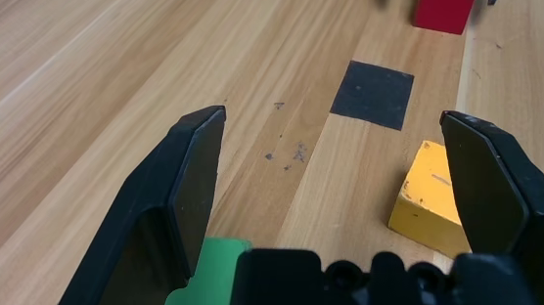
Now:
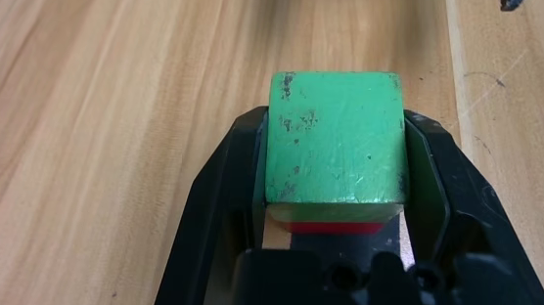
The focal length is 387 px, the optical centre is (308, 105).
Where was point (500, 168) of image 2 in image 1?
[485, 87]
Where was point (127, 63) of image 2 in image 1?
[256, 2]
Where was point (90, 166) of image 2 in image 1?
[224, 44]
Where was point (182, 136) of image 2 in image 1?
[281, 39]
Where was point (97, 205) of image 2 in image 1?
[224, 61]
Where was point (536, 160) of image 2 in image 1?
[513, 88]
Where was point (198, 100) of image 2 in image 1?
[294, 25]
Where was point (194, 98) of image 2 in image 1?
[292, 23]
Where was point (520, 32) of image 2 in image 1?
[521, 23]
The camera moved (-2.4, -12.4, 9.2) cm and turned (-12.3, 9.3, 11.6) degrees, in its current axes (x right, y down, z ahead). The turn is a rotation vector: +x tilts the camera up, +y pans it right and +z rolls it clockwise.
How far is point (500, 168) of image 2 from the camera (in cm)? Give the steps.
Same point in image 1: (485, 87)
Lens distortion: small
Without the rotation = (485, 87) rotated by (12.3, -9.3, -11.6) degrees = (404, -24)
Parallax in y = -24 − 168 = -192 px
Pixels from centre = -24 − 105 = -129 px
Depth = (focal length × move down − pixels from centre × move ahead) ÷ parallax = (387 × (-12.4) − (-129) × 9.2) ÷ (-192) = (-4798.8 − (-1186.8)) ÷ (-192) = -3612 ÷ (-192) = 18.8 cm
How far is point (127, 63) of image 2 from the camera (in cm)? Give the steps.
Same point in image 1: (256, 2)
Lens distortion: small
Without the rotation = (256, 2) rotated by (12.3, -9.3, -11.6) degrees = (151, -79)
Parallax in y = -79 − 63 = -142 px
Pixels from centre = -79 − 105 = -184 px
Depth = (focal length × move down − pixels from centre × move ahead) ÷ parallax = (387 × (-12.4) − (-184) × 9.2) ÷ (-142) = (-4798.8 − (-1692.8)) ÷ (-142) = -3106 ÷ (-142) = 21.9 cm
